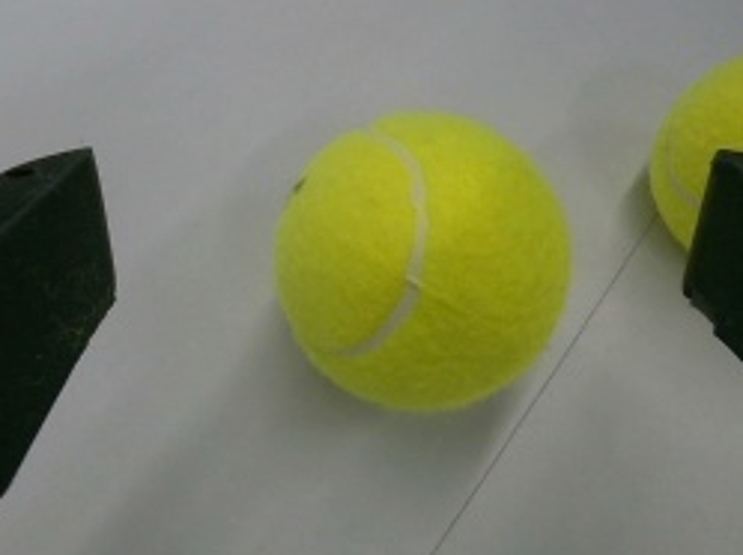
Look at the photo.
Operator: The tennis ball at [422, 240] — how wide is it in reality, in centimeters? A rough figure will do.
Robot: 6 cm
